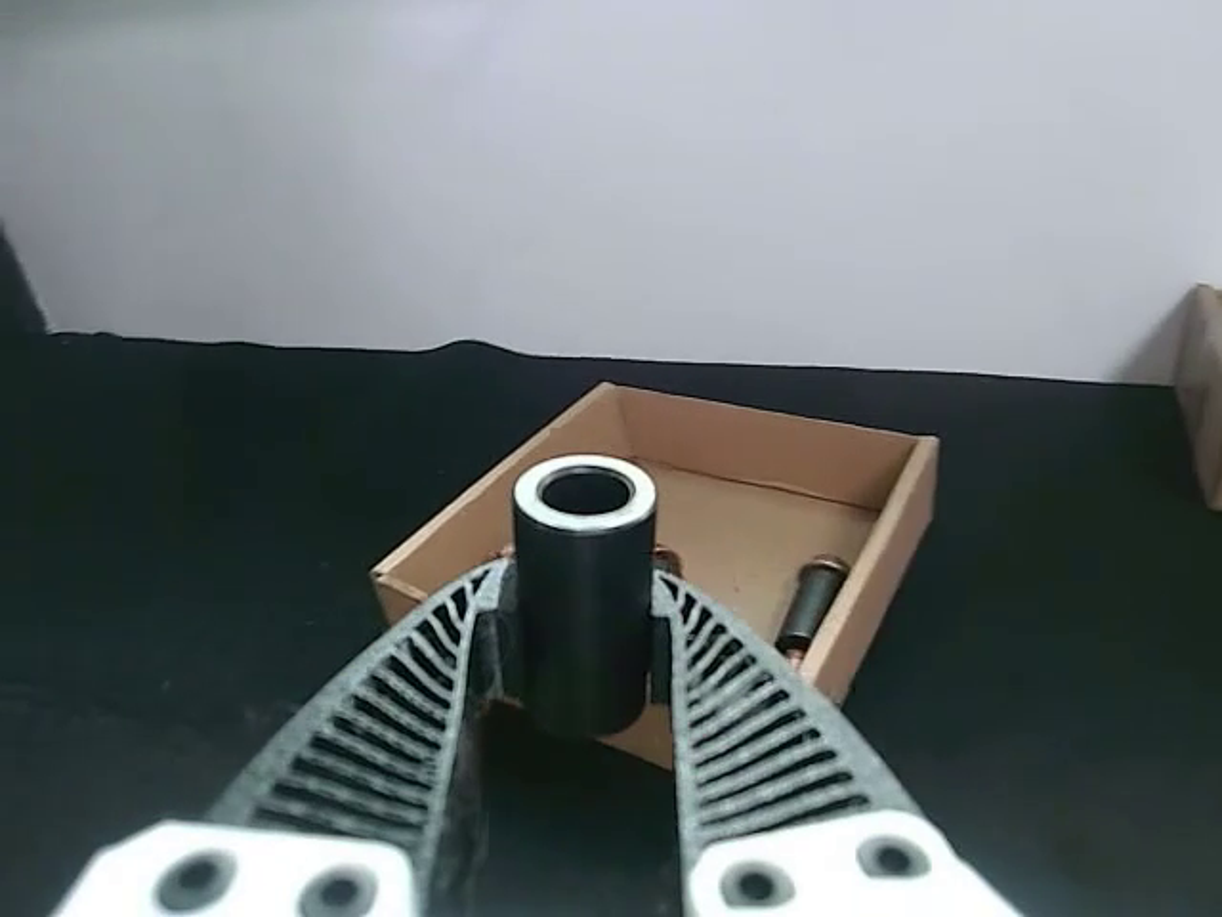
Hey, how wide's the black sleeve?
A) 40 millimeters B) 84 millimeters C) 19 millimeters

C) 19 millimeters

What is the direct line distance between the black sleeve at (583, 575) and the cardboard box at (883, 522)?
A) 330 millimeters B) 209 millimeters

B) 209 millimeters

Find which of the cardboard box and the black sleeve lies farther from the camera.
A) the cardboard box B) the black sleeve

A) the cardboard box

